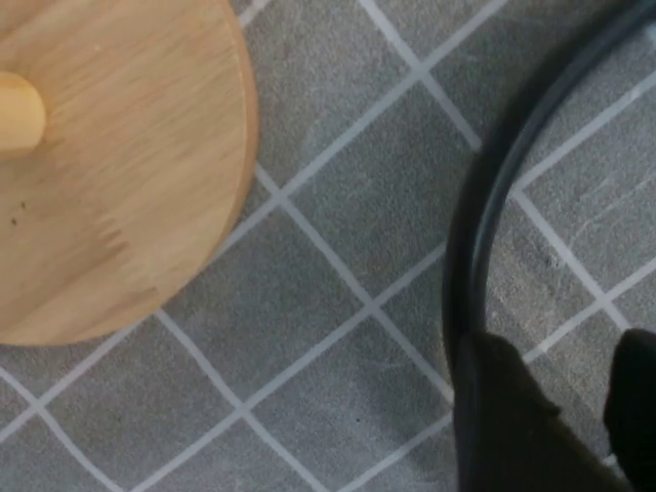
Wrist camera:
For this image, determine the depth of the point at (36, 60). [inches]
Roughly 7.3 in from the viewpoint.
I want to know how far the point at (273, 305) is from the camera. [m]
About 0.210 m.
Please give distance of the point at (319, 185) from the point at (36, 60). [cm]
roughly 9.2 cm
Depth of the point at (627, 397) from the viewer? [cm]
About 10.7 cm from the camera.
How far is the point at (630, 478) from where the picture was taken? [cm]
10.7 cm from the camera.
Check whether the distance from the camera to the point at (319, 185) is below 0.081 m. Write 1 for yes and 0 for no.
0
